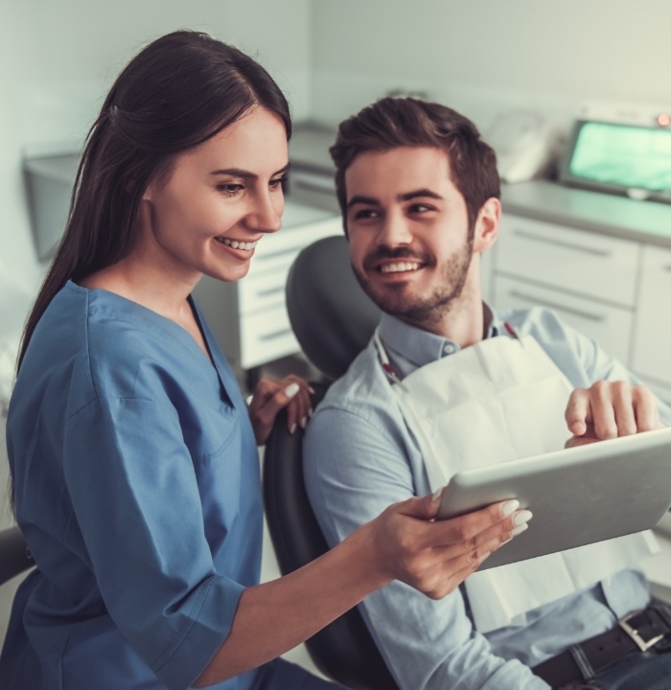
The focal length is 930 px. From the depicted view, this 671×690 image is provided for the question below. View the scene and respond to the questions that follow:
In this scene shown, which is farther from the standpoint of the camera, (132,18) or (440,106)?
(132,18)

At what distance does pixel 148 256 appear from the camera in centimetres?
111

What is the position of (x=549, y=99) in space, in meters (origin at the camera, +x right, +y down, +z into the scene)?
(0.82, -0.94, 3.55)

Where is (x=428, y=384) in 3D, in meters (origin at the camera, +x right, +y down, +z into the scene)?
(0.14, 0.06, 1.40)

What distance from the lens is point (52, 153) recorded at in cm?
373

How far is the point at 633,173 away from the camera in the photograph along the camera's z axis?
321 cm

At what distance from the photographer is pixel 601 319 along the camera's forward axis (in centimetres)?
296

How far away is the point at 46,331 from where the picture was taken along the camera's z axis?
1.04 meters

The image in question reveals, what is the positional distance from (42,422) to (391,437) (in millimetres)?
510

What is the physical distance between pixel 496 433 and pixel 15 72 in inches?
112

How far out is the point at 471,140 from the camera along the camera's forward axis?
1.52 meters

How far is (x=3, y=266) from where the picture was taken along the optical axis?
2504 mm

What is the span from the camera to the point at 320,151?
12.5 ft

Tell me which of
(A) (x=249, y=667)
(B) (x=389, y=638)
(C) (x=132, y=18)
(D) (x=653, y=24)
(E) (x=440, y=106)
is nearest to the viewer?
(A) (x=249, y=667)

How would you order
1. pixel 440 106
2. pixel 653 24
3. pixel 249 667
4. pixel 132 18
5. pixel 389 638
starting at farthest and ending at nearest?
pixel 132 18
pixel 653 24
pixel 440 106
pixel 389 638
pixel 249 667

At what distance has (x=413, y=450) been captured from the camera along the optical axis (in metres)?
1.32

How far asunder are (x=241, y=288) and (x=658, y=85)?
1604 mm

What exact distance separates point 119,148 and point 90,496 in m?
0.40

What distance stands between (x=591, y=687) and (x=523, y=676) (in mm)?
129

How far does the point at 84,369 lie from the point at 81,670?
36 centimetres

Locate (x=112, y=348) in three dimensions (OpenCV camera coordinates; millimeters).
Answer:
(-237, 4, 989)

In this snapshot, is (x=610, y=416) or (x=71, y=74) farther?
(x=71, y=74)

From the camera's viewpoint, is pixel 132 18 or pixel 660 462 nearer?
pixel 660 462
